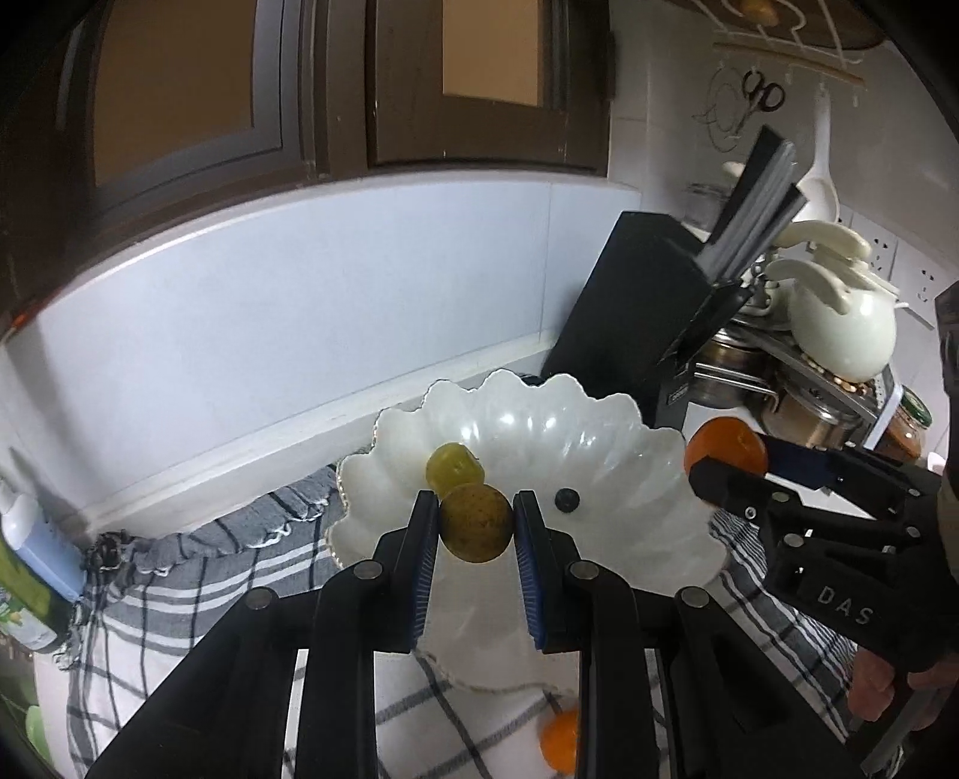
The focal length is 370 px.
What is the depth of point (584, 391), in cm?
38.2
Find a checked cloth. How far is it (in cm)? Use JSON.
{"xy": [198, 575], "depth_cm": 23.3}
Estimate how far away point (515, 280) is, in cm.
38.5
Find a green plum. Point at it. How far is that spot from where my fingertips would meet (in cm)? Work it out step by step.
Where the fingertips would meet: pixel (474, 503), depth ≈ 13.1 cm
Green plum: pixel (453, 466), depth ≈ 28.8 cm
Forward = object depth − fingertip depth = 28.8 − 13.1 = 15.7 cm
Right of the fingertips ≈ -1.7 cm
Down from the fingertips ≈ 1.2 cm
Distance = √(forward² + right² + down²) = √(15.7² + (-1.7)² + 1.2²) = 15.8 cm
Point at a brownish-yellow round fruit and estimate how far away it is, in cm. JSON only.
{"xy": [476, 523], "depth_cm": 11.0}
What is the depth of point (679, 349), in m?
0.298
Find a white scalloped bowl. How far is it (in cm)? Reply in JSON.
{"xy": [630, 432], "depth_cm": 31.6}
